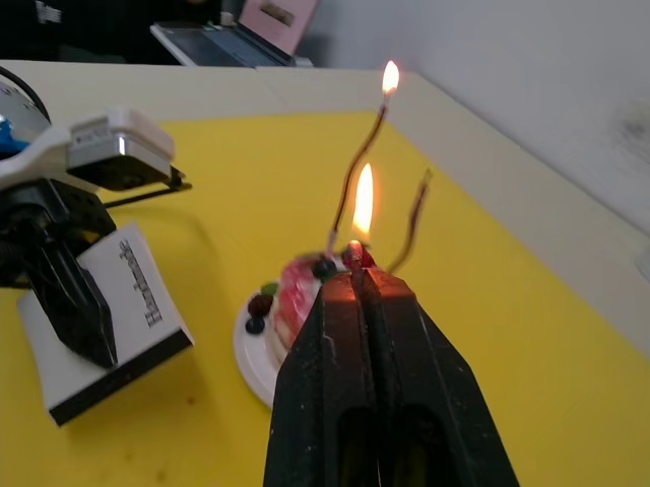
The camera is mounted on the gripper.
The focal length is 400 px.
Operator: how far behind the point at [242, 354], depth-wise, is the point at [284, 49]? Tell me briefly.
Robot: Estimated 89.0 cm.
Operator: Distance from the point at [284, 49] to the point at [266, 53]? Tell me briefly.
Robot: Roughly 5.5 cm in a straight line.
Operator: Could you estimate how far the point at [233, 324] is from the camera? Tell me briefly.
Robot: About 29.1 cm.
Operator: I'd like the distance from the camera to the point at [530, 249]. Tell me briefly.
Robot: Roughly 47.7 cm from the viewpoint.
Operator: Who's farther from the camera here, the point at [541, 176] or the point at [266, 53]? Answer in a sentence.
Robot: The point at [266, 53], it's more distant.
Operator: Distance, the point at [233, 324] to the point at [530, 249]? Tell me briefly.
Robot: roughly 37.2 cm
